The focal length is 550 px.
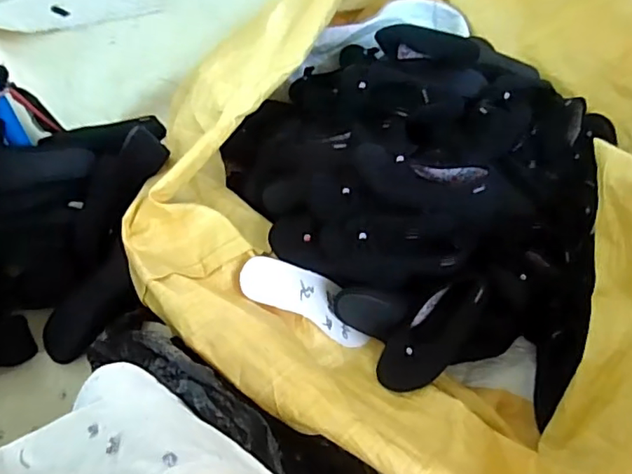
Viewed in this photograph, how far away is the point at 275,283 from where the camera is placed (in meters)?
0.945

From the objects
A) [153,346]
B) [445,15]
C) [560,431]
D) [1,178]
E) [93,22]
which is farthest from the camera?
[93,22]

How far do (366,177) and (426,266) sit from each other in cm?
19.7

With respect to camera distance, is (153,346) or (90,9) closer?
(153,346)

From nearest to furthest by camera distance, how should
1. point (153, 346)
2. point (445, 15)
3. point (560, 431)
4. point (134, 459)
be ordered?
point (134, 459) < point (153, 346) < point (560, 431) < point (445, 15)

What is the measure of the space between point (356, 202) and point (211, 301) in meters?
0.292

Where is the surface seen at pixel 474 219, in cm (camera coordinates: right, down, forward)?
(26.2, -3.0, 91.9)

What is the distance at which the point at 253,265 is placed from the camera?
943 mm

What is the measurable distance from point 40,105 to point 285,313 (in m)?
0.632

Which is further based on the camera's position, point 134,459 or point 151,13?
point 151,13

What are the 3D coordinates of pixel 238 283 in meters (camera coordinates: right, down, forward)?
(-0.133, 0.080, 0.947)

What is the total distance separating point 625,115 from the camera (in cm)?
133.9

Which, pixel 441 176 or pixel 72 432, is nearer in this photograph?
pixel 72 432

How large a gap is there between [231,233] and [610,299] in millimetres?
637

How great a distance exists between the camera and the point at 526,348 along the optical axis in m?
1.085

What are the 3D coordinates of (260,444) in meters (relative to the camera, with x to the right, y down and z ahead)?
(-0.066, 0.244, 0.651)

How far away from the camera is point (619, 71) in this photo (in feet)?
4.468

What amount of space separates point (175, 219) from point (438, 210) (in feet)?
1.449

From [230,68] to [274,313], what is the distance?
51.7cm

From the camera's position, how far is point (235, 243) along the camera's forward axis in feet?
3.154

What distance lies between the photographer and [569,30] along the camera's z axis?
1.437 meters

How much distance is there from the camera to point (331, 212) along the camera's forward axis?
929 millimetres

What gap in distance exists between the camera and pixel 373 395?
927 millimetres
